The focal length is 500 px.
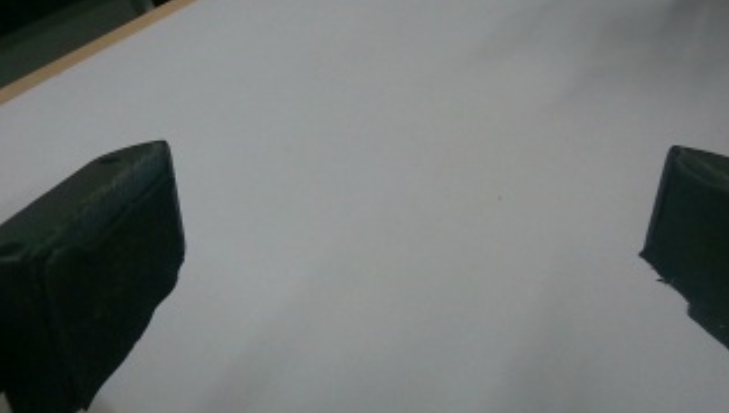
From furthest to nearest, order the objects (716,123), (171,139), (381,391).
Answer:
(171,139) > (716,123) > (381,391)

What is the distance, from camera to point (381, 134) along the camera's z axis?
0.271 meters

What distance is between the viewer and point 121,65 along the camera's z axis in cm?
41.1

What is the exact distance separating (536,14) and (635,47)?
0.262ft

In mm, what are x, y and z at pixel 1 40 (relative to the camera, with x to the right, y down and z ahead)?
(-1106, -507, 1523)

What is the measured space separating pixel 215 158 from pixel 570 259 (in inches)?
7.64

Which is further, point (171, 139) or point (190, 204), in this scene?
point (171, 139)

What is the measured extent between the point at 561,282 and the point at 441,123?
0.117 m

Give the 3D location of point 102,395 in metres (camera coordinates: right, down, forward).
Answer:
(-0.093, 0.067, 0.184)

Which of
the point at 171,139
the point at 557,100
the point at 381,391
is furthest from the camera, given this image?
the point at 171,139

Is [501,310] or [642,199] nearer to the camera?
[501,310]

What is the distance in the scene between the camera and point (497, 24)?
34.5cm

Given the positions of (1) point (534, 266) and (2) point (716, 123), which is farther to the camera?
(2) point (716, 123)

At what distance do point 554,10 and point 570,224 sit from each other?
0.212 meters

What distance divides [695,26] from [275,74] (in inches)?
10.70

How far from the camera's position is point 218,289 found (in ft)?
0.692

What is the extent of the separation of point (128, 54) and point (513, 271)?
383 millimetres

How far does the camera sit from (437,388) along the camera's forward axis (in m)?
0.162

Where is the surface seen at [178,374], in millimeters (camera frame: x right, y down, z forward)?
(-67, 61, 184)

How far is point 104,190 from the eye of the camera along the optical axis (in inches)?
2.88

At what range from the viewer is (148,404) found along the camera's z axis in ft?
0.582

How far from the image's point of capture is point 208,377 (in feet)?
0.593

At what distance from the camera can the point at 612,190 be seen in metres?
0.210
